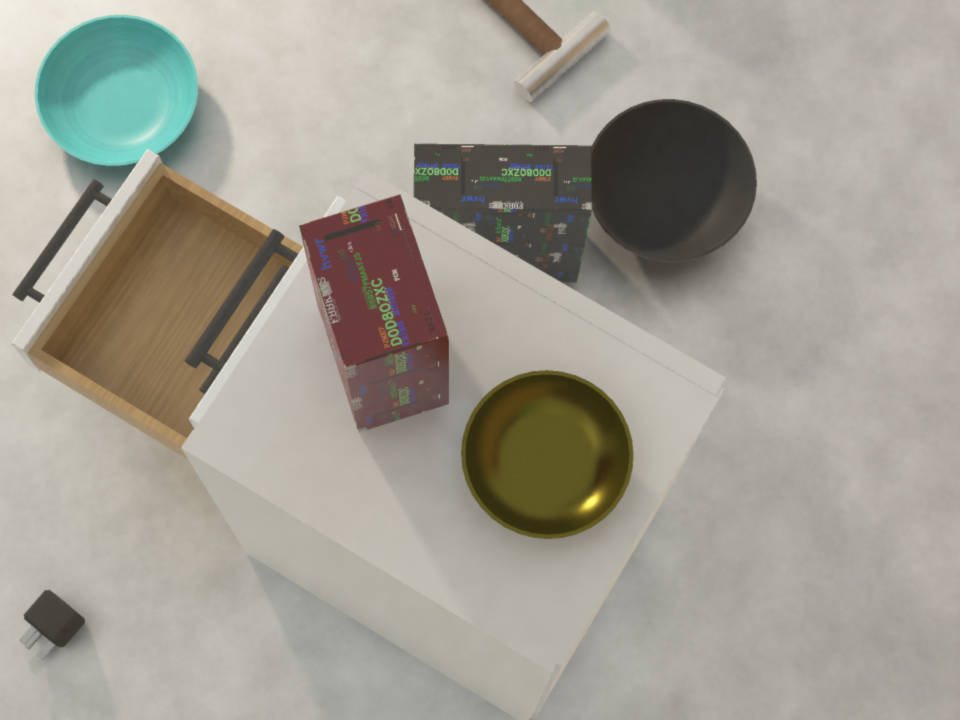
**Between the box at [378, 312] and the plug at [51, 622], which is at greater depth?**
plug

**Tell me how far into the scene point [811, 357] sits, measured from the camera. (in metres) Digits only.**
1.85

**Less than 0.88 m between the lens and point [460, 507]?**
Nope.

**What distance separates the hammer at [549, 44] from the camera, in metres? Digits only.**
1.90

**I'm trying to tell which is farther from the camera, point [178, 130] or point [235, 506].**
point [178, 130]

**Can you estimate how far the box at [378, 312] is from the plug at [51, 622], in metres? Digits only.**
0.67

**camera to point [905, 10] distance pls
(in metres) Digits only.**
1.94

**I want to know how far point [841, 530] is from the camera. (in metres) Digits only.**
1.80

